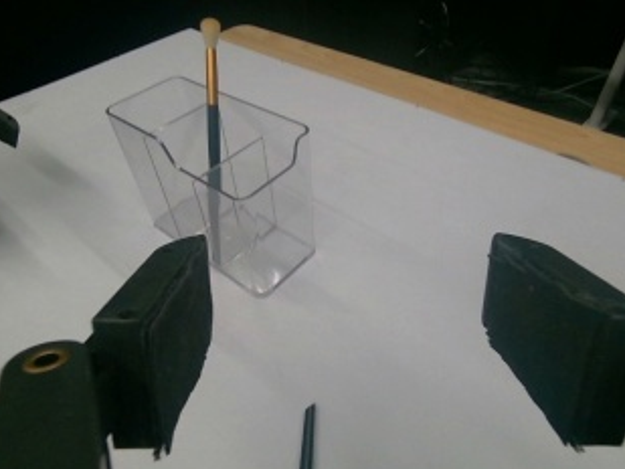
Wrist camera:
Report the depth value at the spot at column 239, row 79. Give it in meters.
0.539 m

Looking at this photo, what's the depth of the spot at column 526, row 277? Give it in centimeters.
8.3 cm

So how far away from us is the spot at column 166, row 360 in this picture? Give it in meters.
0.071 m

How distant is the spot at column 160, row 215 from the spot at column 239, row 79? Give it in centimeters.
27.5 cm

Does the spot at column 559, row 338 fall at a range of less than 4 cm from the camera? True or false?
false

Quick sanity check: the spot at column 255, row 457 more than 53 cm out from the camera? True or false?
false

